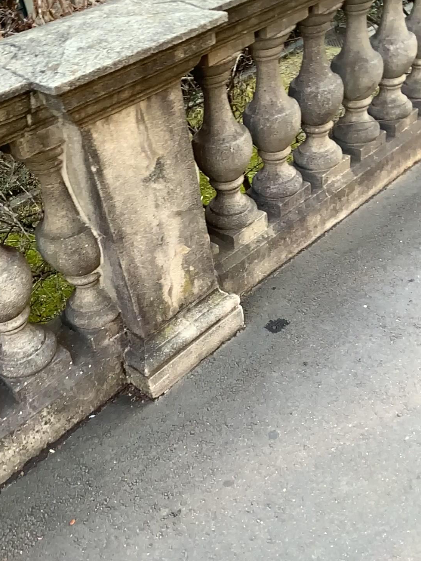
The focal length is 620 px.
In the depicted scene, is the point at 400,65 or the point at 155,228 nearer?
the point at 155,228

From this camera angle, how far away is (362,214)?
8.55 feet

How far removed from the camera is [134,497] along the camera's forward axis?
1.66m

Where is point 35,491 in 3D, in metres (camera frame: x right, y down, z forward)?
(-0.48, 0.58, 1.71)

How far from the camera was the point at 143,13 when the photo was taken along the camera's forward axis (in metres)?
1.53

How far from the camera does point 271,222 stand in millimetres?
2270

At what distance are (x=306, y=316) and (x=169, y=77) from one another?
3.23 ft

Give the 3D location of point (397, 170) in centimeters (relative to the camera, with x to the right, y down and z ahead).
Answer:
(82, -49, 273)

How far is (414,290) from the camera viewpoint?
2.17 meters

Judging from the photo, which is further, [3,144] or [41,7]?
[41,7]

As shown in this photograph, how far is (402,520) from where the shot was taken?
5.08ft

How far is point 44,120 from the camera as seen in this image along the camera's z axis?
1359 millimetres

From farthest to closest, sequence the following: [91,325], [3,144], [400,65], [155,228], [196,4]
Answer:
[400,65], [91,325], [155,228], [196,4], [3,144]

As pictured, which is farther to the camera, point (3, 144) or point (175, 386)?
point (175, 386)

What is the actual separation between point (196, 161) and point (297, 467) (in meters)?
0.98

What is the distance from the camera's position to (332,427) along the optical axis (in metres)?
1.78

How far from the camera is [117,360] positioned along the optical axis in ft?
6.18

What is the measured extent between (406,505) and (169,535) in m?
0.59

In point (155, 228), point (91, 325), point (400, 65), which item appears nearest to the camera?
point (155, 228)

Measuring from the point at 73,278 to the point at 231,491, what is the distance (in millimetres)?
708

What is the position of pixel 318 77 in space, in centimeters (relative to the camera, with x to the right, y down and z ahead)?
(39, -73, 219)

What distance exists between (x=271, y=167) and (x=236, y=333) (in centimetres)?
60

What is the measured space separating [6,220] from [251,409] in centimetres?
106
